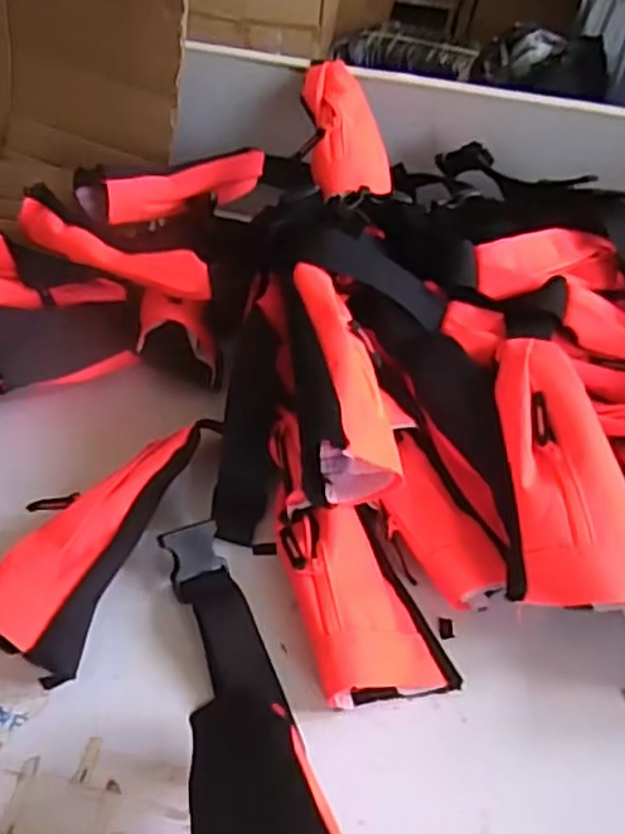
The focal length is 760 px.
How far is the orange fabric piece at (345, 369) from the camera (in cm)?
58.5
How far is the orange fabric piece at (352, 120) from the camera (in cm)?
78.7
